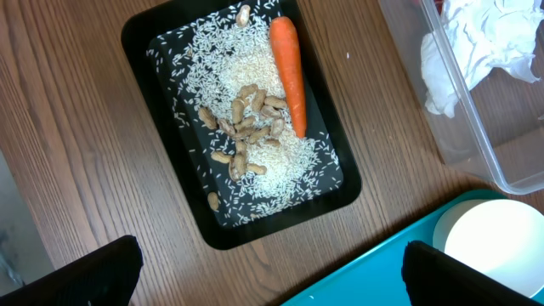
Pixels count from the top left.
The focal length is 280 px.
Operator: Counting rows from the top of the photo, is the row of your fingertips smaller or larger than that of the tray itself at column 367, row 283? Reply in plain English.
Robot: The row number is smaller for the fingertips.
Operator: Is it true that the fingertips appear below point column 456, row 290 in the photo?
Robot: No.
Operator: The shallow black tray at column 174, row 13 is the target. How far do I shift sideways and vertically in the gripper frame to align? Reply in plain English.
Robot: To line the gripper up with the shallow black tray at column 174, row 13 in its own frame, it should move 11.2 centimeters left and 7.8 centimeters up.
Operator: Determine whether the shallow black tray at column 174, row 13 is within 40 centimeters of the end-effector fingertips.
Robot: yes
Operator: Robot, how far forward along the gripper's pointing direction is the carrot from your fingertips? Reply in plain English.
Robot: In the gripper's forward direction, the gap from the tips to the carrot measures 25.0 centimeters.
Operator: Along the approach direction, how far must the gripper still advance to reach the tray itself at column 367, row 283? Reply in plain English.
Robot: Looking down the gripper's axis, the fingertips are behind the tray itself at column 367, row 283 by 17.1 centimeters.
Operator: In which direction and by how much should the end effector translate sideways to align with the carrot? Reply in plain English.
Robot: Laterally, the carrot lies away from the gripper tips by 1.2 centimeters right.
